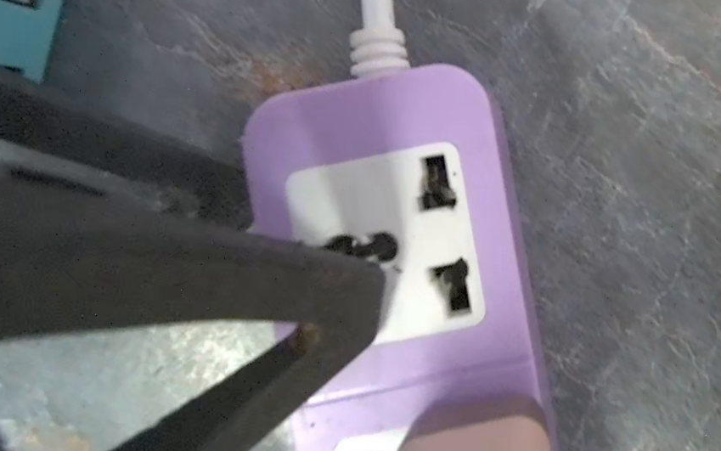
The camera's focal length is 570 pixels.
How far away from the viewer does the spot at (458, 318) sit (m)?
0.114 metres
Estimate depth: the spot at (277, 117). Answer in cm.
12.0 centimetres
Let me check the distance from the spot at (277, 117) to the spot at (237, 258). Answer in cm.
4.1 centimetres
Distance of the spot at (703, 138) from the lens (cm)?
12.2 centimetres
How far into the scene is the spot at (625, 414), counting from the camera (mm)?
134 millimetres
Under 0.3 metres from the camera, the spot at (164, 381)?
yes
